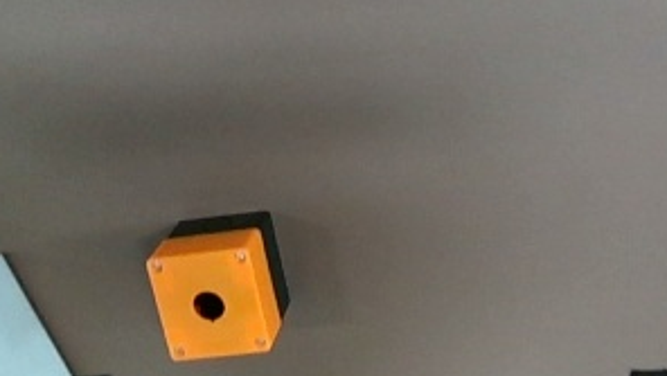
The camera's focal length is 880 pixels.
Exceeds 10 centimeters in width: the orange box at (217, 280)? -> No.
